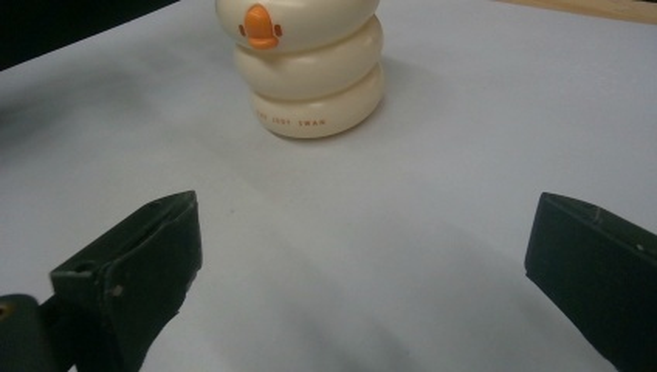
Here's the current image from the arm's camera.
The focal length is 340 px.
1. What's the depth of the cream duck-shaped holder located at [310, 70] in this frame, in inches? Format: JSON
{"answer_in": 7.7}
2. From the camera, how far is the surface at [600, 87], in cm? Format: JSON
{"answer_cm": 23.3}
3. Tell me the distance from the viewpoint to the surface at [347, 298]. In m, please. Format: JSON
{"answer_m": 0.160}
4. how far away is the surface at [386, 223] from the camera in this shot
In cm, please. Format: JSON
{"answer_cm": 18.5}
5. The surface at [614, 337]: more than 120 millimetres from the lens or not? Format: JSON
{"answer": false}
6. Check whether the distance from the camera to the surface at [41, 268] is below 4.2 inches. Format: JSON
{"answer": false}
